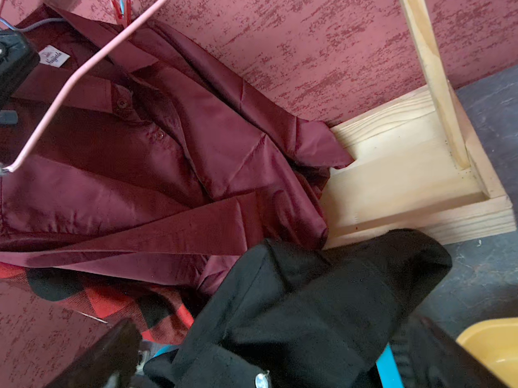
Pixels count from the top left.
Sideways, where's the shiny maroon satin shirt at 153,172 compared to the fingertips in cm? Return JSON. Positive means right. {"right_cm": -16.4}
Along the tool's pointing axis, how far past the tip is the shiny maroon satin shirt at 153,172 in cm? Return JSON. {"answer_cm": 28.1}
